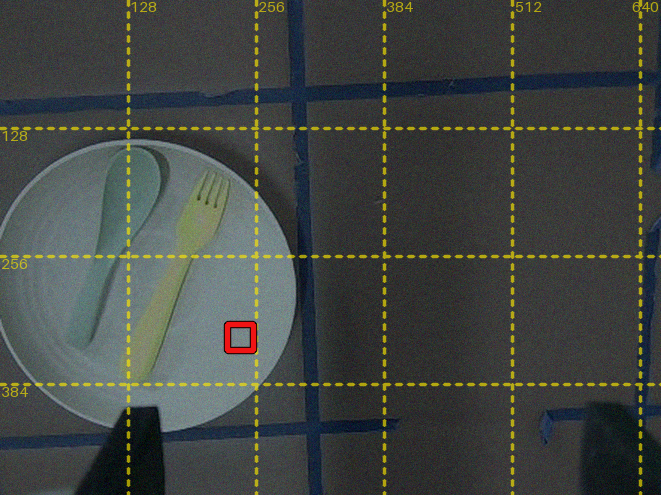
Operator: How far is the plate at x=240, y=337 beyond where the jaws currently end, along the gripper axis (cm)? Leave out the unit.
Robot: 31.6
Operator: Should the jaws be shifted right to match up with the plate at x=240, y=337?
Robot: no
